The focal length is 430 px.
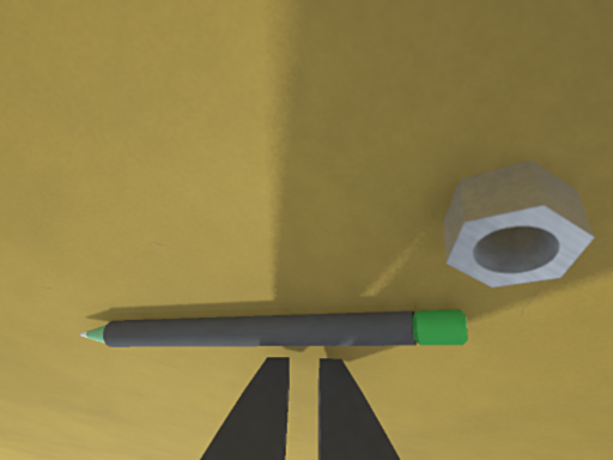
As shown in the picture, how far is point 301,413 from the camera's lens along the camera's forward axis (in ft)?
0.525

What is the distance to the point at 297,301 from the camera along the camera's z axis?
9.6cm

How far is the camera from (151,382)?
15.9cm

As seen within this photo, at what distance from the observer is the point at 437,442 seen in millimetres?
162

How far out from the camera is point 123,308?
113 millimetres

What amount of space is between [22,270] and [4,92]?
5.8 cm

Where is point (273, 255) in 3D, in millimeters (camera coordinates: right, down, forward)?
(-6, 5, 83)

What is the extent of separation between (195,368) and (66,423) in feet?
0.514

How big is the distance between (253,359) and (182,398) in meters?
0.060

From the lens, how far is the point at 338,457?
8.7 centimetres

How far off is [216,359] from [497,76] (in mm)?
111

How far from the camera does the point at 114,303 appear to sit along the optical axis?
0.365 ft

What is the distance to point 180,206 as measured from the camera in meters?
0.076

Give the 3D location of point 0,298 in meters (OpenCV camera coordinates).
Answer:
(-0.085, 0.019, 0.120)

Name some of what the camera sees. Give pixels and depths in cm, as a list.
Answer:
- pen [291, 330]: 9.6 cm
- nut [515, 206]: 5.3 cm
